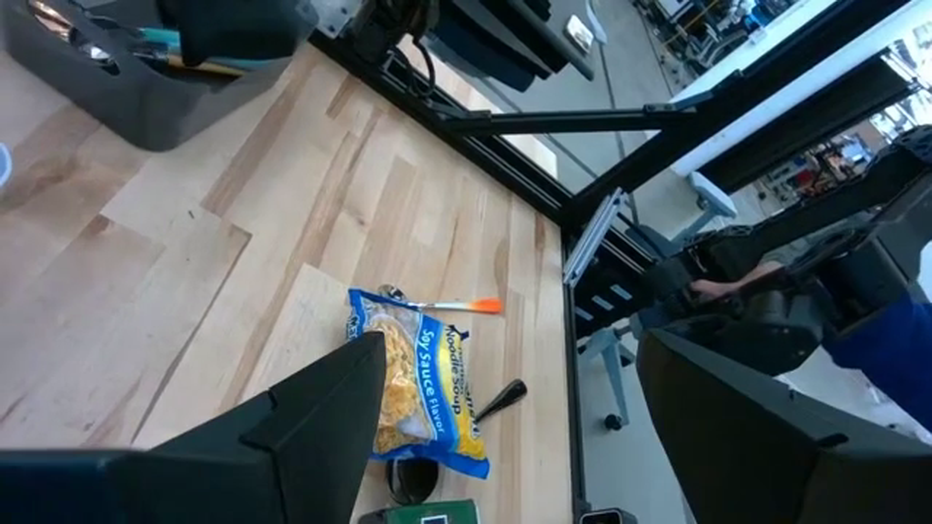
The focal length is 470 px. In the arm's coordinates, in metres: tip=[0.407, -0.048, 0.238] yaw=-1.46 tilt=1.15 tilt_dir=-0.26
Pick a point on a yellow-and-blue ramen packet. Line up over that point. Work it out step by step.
Yellow-and-blue ramen packet: at (428, 428)
Where the gripper would land: (207, 517)
Offset right in the picture ≈ 0.115 m
Offset up in the picture ≈ 0.064 m
Picture right, in the arm's axes = (cos(yaw), sin(yaw)) = (cos(-1.46), sin(-1.46)) = (0.111, -0.994)
Picture up, in the arm's axes = (-sin(yaw), cos(yaw)) = (0.994, 0.111)
Move = offset right × picture right + offset up × picture up = 0.115 × (0.111, -0.994) + 0.064 × (0.994, 0.111) = (0.076, -0.107) m
New position = tip + move = (0.407, -0.048) + (0.076, -0.107) = (0.483, -0.155) m
Length of the move = √(0.076² + (-0.107)²) = 0.131 m
Already lined up (within 0.02 m)? 0.131 ≥ 0.02, so no
